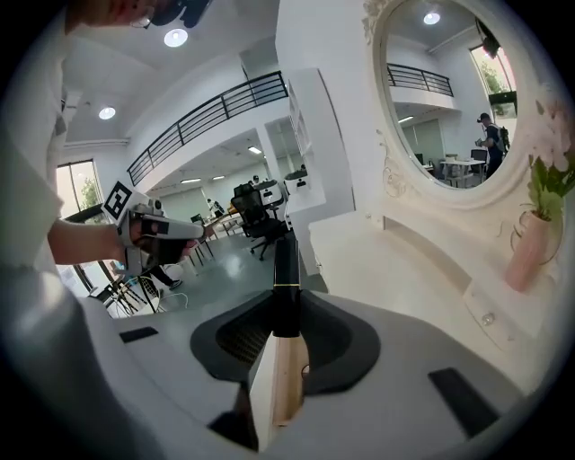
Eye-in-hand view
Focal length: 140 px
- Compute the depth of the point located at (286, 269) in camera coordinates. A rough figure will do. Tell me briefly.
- It's 0.1 m away.
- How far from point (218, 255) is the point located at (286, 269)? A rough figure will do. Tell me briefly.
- Approximately 3.1 m.
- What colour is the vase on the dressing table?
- Pink
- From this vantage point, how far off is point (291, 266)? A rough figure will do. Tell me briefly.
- 0.1 m or so.
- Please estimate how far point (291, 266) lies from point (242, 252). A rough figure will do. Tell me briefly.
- I'd say 2.6 m.
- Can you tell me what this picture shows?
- It shows a gripper holding a slim black object beside a white dressing table with an oval mirror, in a bright, open indoor space.
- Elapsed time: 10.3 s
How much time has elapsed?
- The elapsed time is 10.3 seconds.
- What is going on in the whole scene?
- A gripper in the foreground holds a slim dark object next to a white vanity with an ornate mirror and a vase of flowers. On the left, a person's arm reaches out with another handheld device carrying a black and white square marker. Behind them is a large room with a black office chair, tables and an upper level with a dark railing.
